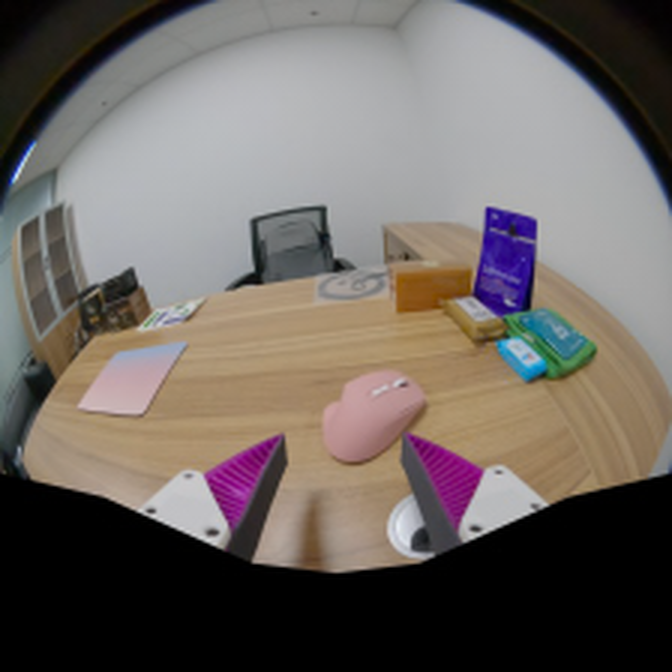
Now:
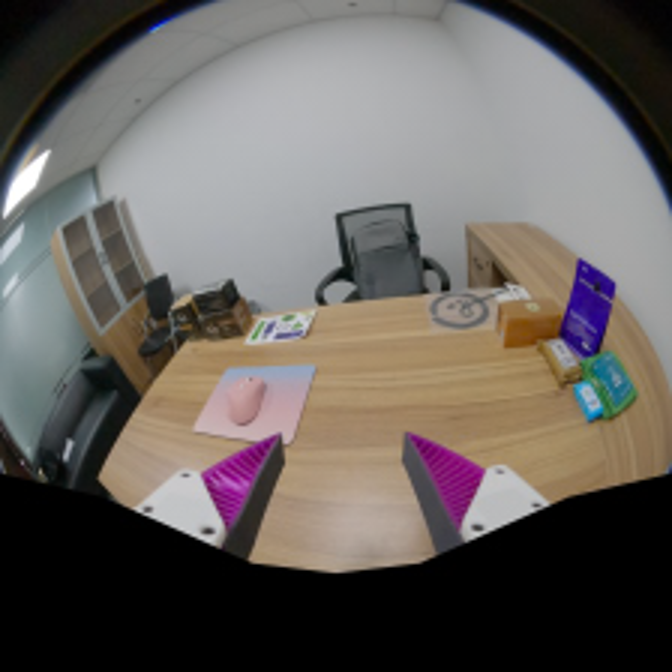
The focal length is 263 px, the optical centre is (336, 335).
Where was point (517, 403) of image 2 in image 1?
[412, 364]
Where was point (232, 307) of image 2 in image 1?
[130, 295]
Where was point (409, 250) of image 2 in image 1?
[320, 250]
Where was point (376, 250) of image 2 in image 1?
[287, 250]
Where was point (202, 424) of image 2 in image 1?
[85, 402]
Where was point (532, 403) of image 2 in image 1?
[435, 363]
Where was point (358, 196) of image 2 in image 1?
[278, 203]
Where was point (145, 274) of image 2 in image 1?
[80, 283]
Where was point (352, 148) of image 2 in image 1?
[276, 155]
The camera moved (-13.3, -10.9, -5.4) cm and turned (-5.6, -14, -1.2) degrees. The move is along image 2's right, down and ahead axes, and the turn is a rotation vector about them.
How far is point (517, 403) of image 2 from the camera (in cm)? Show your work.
Same point in image 1: (412, 364)
Lens distortion: too large to triangulate
Depth ≈ 36.5 cm
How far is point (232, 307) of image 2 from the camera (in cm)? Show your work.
Same point in image 1: (130, 295)
Lens distortion: too large to triangulate
Depth ≈ 74.4 cm
